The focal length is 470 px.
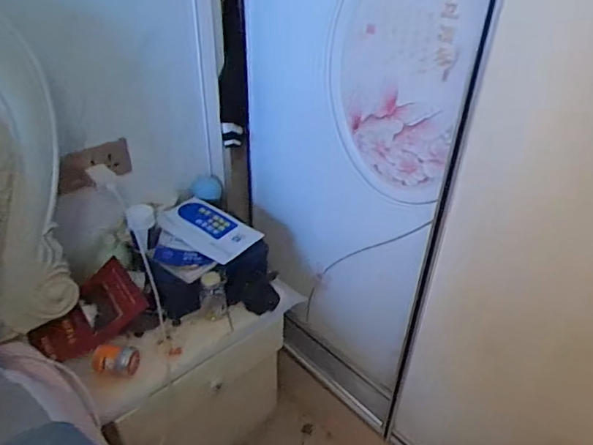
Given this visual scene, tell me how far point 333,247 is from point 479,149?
55.8 centimetres

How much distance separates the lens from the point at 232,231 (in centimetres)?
100.6

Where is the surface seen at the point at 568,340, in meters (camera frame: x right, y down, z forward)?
(0.371, 0.161, 0.646)

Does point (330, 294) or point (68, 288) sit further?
point (330, 294)

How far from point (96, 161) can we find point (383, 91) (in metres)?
0.556

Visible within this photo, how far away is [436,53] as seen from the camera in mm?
696

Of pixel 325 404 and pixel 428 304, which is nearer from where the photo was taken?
pixel 428 304

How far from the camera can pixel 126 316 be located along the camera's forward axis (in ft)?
3.128

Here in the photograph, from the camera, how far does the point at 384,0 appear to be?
2.344 ft

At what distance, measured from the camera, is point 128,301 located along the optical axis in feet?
3.096

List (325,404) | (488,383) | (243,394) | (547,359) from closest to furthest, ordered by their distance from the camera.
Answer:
(547,359)
(488,383)
(243,394)
(325,404)

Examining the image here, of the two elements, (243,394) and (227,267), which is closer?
(227,267)

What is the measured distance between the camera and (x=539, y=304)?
0.659m

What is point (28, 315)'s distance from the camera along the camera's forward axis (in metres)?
0.884

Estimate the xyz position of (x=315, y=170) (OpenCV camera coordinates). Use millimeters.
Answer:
(46, -127, 1154)

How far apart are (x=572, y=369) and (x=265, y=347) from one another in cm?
59.5

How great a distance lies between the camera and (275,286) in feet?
3.496

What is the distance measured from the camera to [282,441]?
4.288ft

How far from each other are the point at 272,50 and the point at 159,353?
25.30 inches

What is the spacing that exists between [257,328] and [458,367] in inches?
15.66

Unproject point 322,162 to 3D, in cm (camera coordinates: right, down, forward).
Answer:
(6.1, -14.3, 113.7)

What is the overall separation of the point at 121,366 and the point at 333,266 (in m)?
0.493

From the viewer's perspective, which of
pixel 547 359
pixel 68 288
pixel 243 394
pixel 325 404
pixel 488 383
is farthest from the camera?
pixel 325 404
